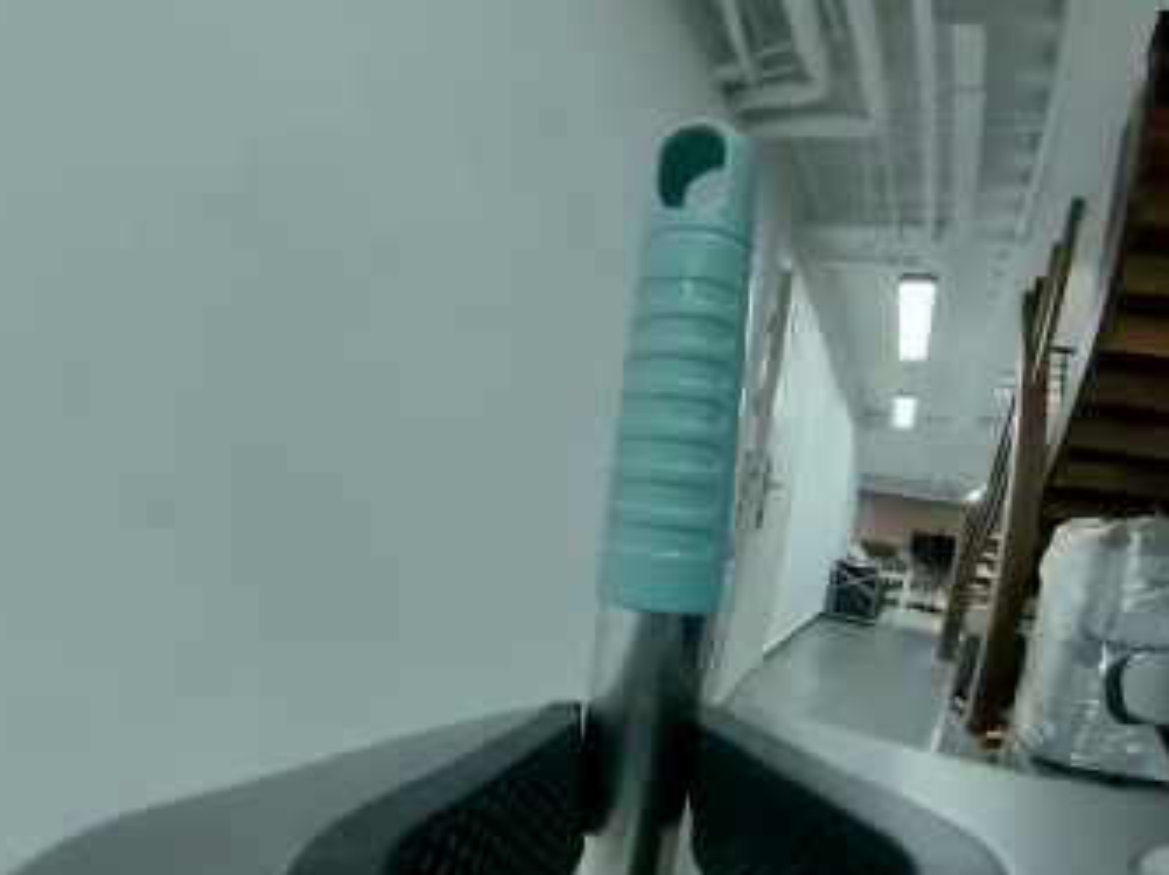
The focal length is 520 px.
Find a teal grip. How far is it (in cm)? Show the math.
Location: (666, 537)
Edge pixels: (627, 361), (738, 375)
Size in pixels = √((738 - 627)² + (375 - 361)²) = 112 px
Actual size ≈ 2.1 cm
Distance = focal length × actual size / size in pixels = 520 × 2.1 / 112 = 9.8 cm
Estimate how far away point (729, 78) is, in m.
1.432
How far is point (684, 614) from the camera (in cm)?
9.4
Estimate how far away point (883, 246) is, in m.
2.369
